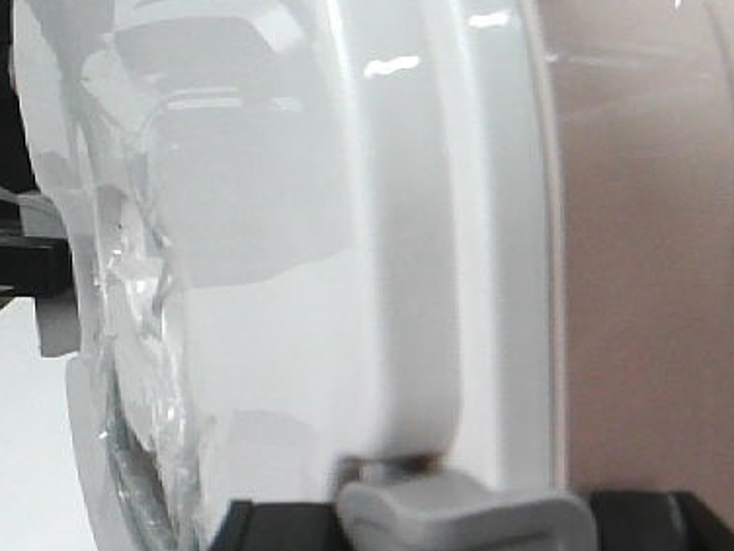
**Question:** The surface at [647, 540] or the surface at [43, 45], farther from camera? Use a full sentence.
**Answer:** Given the surface at [647, 540] and the surface at [43, 45], the farther one from the lens is the surface at [43, 45].

**Question:** Give the 3D distance separating the surface at [157, 286] and the surface at [647, 540]. Report lengths in centimetres. Reply in plain English.
**Answer:** Straight-line distance, the surface at [157, 286] to the surface at [647, 540]: 12.4 centimetres.

**Question:** Tell me the distance from the viewpoint to the surface at [416, 221]. Report lengths in centimetres. Use a full sentence.
**Answer:** From the lens, the surface at [416, 221] is about 10.6 centimetres away.

**Question:** I need to know if the surface at [157, 286] is closer than 43 centimetres to the camera.
**Answer:** Yes.

**Question:** Along the viewing direction, how far away is the surface at [531, 505]? Report lengths in centimetres. Use a full sentence.
**Answer:** Relative to the camera, the surface at [531, 505] sits at a depth of 9.5 centimetres.

**Question:** Could you estimate how far the surface at [594, 233] is from the camera? Report lengths in centimetres. Use a full sentence.
**Answer:** The estimated depth of the surface at [594, 233] from the camera is 10.8 centimetres.

